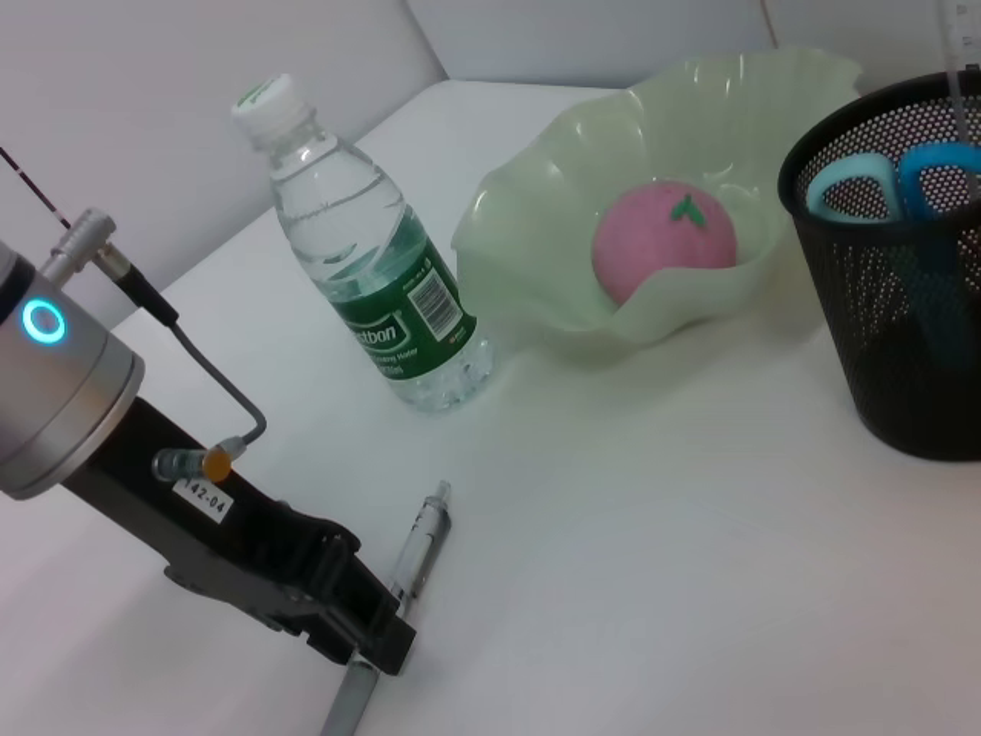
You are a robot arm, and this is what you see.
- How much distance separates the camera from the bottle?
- approximately 42.3 cm
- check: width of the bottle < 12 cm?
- yes
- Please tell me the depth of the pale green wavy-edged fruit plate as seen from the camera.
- approximately 51.4 cm
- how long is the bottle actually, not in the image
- approximately 17.8 cm
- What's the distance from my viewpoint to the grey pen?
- approximately 40.7 cm
